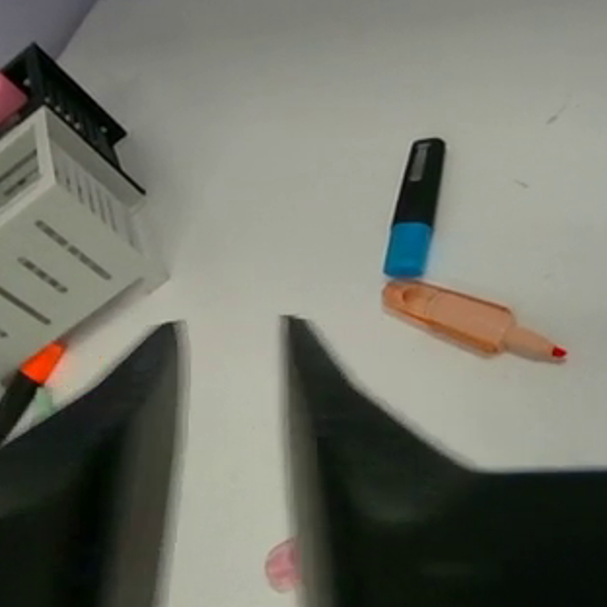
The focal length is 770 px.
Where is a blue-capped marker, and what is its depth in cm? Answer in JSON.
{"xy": [425, 164], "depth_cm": 50.4}
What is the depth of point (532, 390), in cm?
39.6
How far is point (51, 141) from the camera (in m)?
0.564
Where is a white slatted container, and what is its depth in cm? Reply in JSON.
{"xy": [32, 240], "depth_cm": 54.4}
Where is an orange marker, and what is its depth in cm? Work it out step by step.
Location: (485, 327)
Endpoints: (468, 344), (481, 299)
Apparent size = sqrt((481 - 468)^2 + (344 - 299)^2) = 47 px
Real size ≈ 2.7 cm
Depth = focal length * real size / apparent size = 770 * 2.7 / 47 = 44.2 cm
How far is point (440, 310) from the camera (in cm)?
43.9
